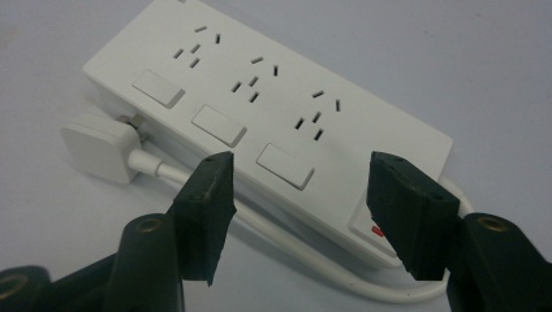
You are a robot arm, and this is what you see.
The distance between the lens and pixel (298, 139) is 0.16 metres.
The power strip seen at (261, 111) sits 0.16 metres from the camera.
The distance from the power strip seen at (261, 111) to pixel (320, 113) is 0.03 metres.
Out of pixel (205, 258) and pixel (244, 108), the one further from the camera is pixel (244, 108).
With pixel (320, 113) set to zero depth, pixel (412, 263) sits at -0.09 metres.
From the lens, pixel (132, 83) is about 0.17 metres away.
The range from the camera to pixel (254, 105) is 0.17 metres.
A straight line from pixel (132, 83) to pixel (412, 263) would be 0.17 metres long.
